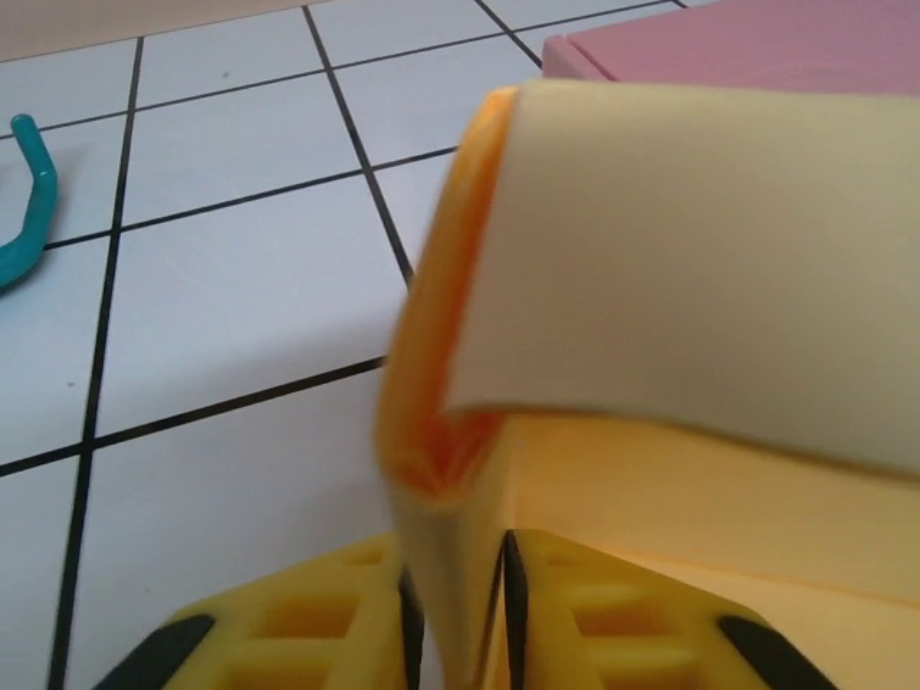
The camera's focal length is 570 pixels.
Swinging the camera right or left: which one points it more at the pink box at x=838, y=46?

Right

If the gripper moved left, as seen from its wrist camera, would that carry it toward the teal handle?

Yes

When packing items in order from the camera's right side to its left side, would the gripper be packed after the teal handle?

No

